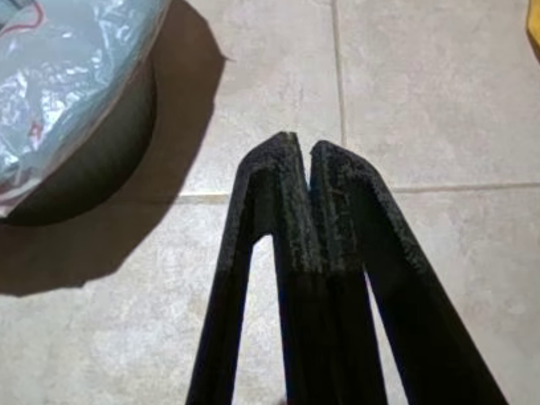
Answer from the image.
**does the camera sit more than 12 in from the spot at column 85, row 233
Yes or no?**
Yes

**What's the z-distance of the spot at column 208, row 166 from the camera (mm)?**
677 mm

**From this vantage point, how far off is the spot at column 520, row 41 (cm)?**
70.2 cm

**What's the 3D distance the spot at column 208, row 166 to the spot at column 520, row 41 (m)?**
0.277 m

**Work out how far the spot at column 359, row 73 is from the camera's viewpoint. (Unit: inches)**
27.3 in

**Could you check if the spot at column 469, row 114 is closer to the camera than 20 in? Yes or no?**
No

